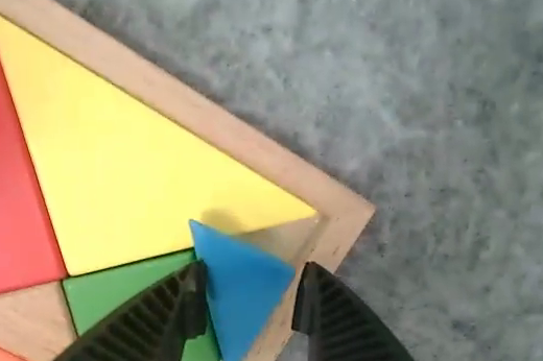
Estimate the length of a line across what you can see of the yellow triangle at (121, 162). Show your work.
Real span ~ 4.6 cm
Edges: (63, 258), (153, 110)
Span in the image = sqrt((153 - 63)**2 + (258 - 110)**2) = 173 px
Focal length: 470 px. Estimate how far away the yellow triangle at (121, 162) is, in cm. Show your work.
Depth = focal length * real span / span in the image = 470 * 4.6 / 173 = 12.5 cm
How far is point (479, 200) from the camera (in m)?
0.139
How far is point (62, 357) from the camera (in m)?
0.089
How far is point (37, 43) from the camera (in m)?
0.118
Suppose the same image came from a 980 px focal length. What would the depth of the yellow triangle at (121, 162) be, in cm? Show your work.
Depth = focal length * real span / span in the image = 980 * 4.6 / 173 = 26.1 cm
